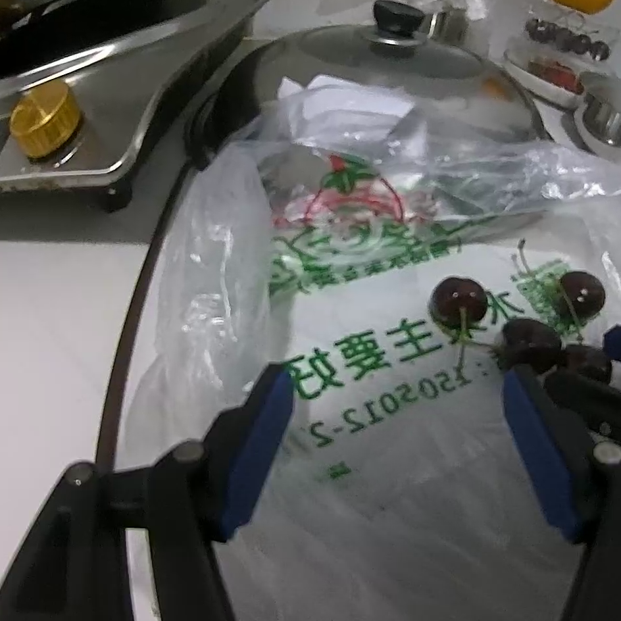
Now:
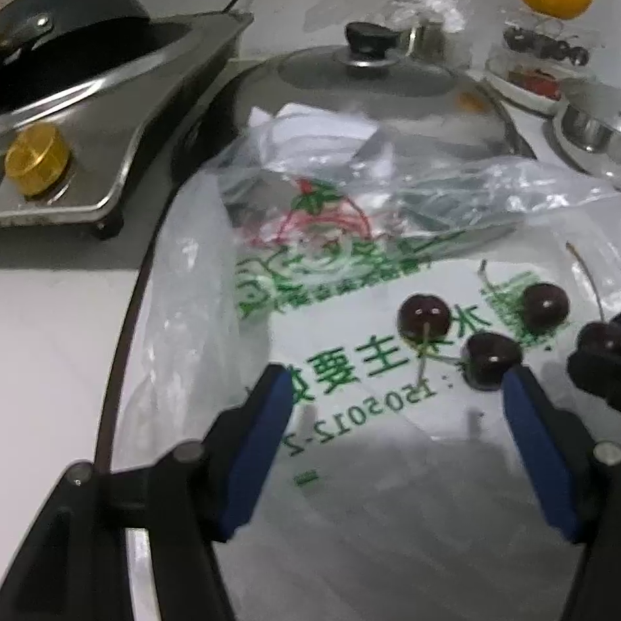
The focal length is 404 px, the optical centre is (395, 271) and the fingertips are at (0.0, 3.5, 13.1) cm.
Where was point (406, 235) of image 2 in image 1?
[439, 218]
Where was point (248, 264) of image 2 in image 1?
[271, 243]
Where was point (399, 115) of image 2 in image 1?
[428, 96]
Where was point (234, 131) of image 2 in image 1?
[255, 106]
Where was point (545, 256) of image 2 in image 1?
[572, 246]
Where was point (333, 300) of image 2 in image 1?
[360, 282]
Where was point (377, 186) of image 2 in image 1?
[413, 166]
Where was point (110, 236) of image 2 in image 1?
[118, 208]
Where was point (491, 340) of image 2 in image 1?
[530, 326]
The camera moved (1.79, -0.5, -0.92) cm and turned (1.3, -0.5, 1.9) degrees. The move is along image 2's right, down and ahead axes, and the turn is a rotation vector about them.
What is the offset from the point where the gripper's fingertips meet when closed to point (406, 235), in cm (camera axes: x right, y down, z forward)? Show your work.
Match in image 1: (439, 218)
Lens distortion: small
Without the rotation = (439, 218) rotated by (-1.3, 0.5, -1.9) degrees = (441, 226)
Parallax in x = 441 − 406 = 35 px
Pixels from centre = 441 − 395 = 46 px
Depth = (focal length × move right − pixels from centre × move ahead) ÷ parallax = (404 × 1.79 − 46 × (-0.92)) ÷ 35 = (723.16 − (-42.32)) ÷ 35 = 765.48 ÷ 35 = 21.9 cm
Right of the camera = (x − centre x) × depth ÷ focal length = (406 − 395) × 21.9 ÷ 404 = 0.6 cm
Down from the camera = (y − centre y) × depth ÷ focal length = (235 − 271) × 21.9 ÷ 404 = -2.0 cm
From the fingertips = (right, down, depth) − fingertips = (0.6, -2.0, 21.9) − (0.0, 3.5, 13.1) = (0.6, -5.5, 8.8) cm
Between the fingers? no
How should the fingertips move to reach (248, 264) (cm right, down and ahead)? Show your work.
Match in image 1: (271, 243)
Lens distortion: too large to triangulate
Estimated depth ≈ 19.8 cm
Right of the camera ≈ -7.6 cm
Down from the camera ≈ -0.4 cm
From the fingertips = (right, down, depth) − fingertips = (-7.6, -0.4, 19.8) − (0.0, 3.5, 13.1) = (-7.6, -3.9, 6.7) cm
Between the fingers? no
